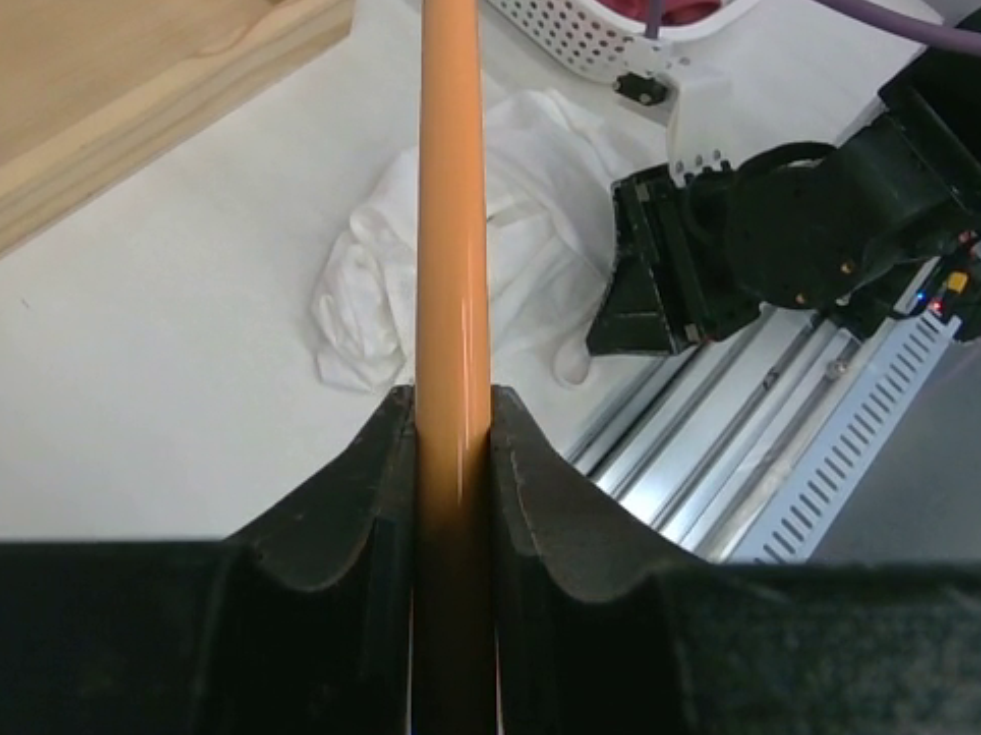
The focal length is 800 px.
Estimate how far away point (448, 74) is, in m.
0.146
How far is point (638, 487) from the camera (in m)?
0.486
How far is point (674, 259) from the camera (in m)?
0.425
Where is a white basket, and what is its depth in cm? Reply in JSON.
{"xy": [585, 33], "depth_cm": 54.5}
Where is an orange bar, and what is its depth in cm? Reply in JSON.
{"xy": [452, 699], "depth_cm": 10.0}
